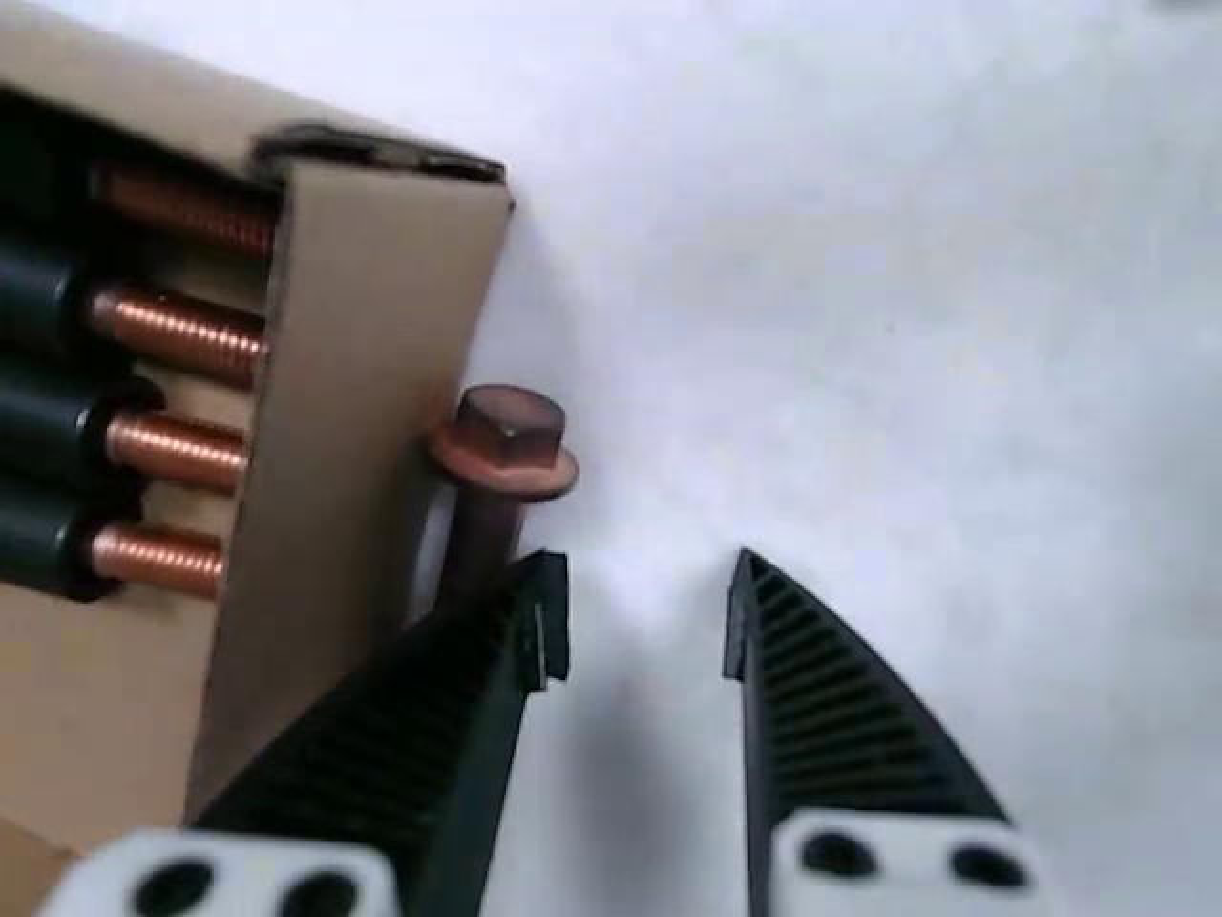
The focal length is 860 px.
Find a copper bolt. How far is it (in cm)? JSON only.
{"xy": [493, 478], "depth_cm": 11.5}
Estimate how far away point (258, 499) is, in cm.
8.8
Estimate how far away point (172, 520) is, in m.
0.143
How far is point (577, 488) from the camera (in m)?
0.130
